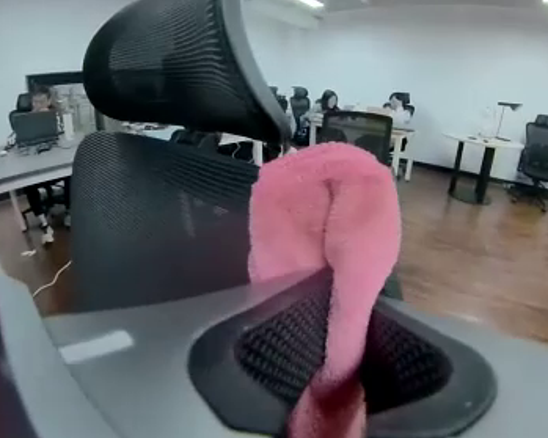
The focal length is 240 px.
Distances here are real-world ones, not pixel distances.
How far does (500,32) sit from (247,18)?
384.3 cm

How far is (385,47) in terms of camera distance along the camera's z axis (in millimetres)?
2588

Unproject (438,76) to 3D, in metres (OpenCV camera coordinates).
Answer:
(2.127, -1.852, 2.224)

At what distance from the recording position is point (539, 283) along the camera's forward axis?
976 millimetres

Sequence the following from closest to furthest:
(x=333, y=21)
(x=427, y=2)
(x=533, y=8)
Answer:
(x=533, y=8), (x=427, y=2), (x=333, y=21)

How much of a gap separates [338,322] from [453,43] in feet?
11.925

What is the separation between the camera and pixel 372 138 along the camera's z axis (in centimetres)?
128.7

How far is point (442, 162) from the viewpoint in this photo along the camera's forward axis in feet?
8.824

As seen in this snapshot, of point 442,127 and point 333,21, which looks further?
point 333,21

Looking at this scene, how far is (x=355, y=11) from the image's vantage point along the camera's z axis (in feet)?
8.764

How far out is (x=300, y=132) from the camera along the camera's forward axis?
303.8cm

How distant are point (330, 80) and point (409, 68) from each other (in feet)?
4.564

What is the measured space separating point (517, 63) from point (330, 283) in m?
3.592

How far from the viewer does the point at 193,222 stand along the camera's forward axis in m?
0.182

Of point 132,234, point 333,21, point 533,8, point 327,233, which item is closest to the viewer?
point 327,233

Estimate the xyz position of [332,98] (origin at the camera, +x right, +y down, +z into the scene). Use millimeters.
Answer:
(686, -1529, 2686)

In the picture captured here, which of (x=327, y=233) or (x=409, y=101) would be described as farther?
(x=409, y=101)

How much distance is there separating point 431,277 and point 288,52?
4.465 metres

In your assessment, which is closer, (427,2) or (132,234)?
(132,234)

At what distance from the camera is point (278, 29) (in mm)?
3494

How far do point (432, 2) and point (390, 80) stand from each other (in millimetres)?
1328

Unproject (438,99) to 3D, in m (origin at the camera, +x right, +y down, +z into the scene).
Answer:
(2.158, -1.543, 2.354)

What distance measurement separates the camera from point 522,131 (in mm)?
1725
